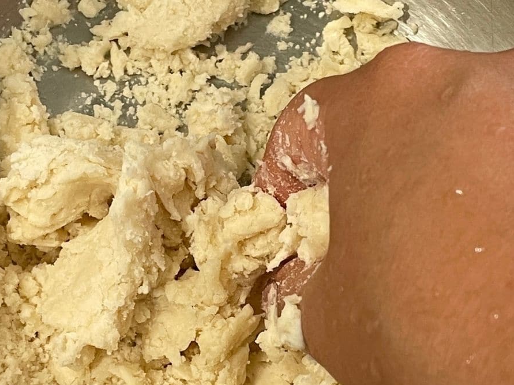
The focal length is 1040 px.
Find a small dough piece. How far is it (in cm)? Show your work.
Pixel: (106, 267)
Endpoints: (62, 363), (145, 151)
Apparent span = sqrt((145 - 62)**2 + (363 - 151)**2) = 228 px
Real span ~ 7.0 cm
Distance from the camera = focal length * real span / apparent span = 1040 * 7.0 / 228 = 31.9 cm
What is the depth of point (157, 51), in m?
0.37
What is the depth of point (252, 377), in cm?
34.8
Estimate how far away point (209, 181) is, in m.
0.33
